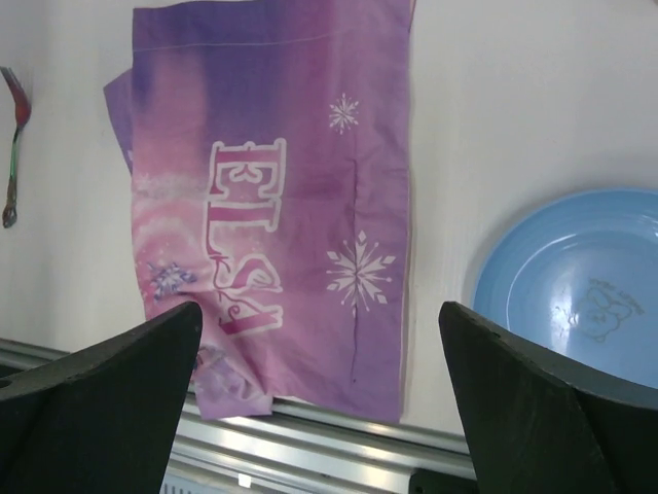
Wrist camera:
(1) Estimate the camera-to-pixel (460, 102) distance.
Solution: Roughly 13.4 inches.
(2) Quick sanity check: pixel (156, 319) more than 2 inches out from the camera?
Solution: Yes
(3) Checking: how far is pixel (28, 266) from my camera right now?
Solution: Roughly 20.7 inches.
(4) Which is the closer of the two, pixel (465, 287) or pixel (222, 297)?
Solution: Pretty sure it's pixel (465, 287).
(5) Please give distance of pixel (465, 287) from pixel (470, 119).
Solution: It comes to 5.6 inches.
